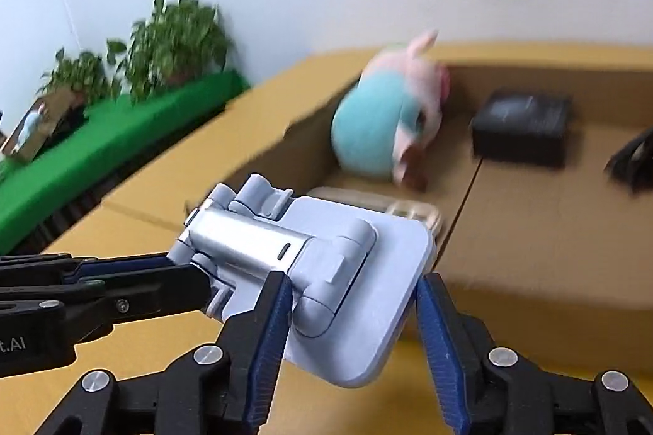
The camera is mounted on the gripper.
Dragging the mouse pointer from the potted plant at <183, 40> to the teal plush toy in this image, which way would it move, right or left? right
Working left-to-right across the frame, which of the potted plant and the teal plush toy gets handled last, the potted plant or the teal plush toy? the teal plush toy
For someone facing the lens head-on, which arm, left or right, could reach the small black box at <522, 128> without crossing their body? left
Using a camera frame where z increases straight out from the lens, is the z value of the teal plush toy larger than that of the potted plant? no
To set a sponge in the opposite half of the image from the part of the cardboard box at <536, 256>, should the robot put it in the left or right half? left
